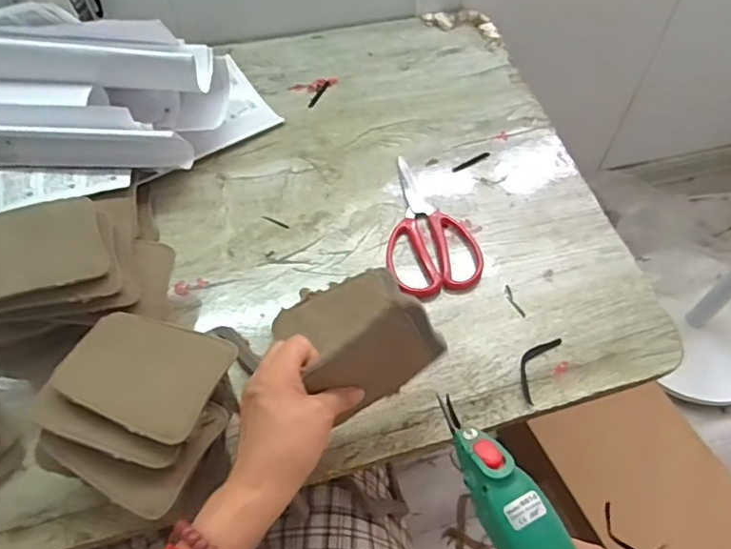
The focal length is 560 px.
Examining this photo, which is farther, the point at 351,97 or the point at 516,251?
the point at 351,97

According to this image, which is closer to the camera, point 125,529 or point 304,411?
point 304,411

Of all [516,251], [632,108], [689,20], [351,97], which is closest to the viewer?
[516,251]

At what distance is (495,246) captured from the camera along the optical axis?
600mm

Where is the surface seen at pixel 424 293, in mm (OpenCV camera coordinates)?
(61, 19, 569)

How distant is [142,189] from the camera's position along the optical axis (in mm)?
623

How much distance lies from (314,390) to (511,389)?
197mm

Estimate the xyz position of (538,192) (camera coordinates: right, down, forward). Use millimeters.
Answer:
(205, -97, 645)

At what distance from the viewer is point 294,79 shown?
762mm

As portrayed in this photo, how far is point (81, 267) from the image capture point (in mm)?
470

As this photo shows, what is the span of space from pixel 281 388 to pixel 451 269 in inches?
10.09

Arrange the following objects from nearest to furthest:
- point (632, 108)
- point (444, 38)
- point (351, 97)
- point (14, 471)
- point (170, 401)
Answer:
point (170, 401), point (14, 471), point (351, 97), point (444, 38), point (632, 108)

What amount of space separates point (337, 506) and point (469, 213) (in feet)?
1.10

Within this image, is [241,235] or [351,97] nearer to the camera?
[241,235]

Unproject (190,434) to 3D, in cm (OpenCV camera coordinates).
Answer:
(-12.5, 11.5, 41.8)

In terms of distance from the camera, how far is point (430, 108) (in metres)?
0.73

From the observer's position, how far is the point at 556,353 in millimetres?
530

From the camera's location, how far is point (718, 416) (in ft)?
3.50

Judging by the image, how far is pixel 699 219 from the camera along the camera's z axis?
1.33 meters

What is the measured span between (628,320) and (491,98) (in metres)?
0.35

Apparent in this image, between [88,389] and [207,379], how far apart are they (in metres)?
0.08

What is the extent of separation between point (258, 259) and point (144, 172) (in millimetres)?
162

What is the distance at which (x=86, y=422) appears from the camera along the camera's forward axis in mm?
415
